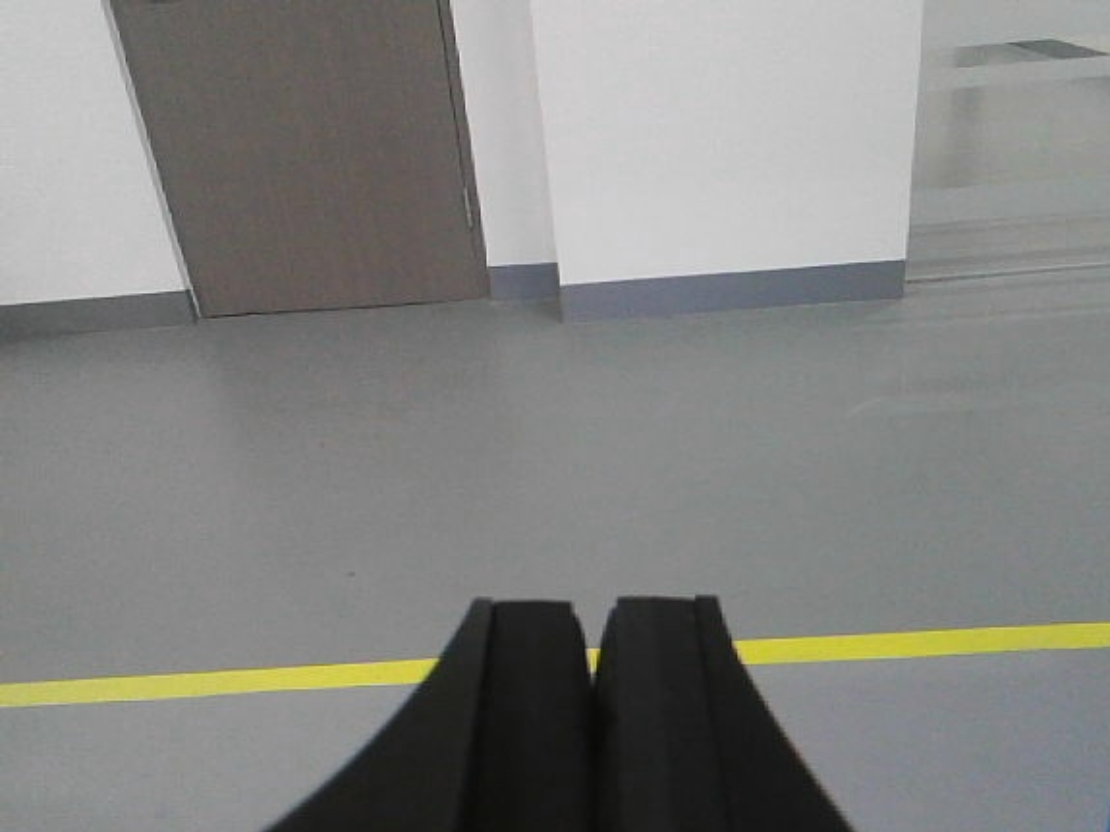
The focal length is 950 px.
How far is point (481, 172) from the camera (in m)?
2.73
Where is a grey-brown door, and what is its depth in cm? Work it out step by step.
Pixel: (311, 157)
Endpoints: (155, 160), (467, 137)
Span in the image = sqrt((467 - 155)^2 + (160 - 137)^2) = 313 px
True span ≈ 89.4 cm
Distance = focal length * true span / span in the image = 950 * 89.4 / 313 = 271.3 cm
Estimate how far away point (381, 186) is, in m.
2.75
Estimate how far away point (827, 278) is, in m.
2.60
